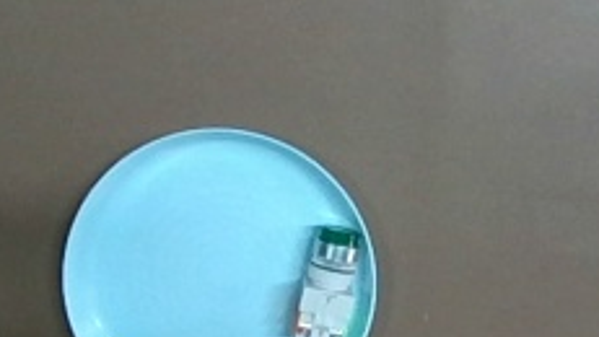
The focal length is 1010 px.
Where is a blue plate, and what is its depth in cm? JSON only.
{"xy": [187, 242], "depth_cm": 60.1}
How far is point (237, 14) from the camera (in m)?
0.582
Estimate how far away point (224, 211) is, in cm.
59.9
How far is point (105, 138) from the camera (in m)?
0.593
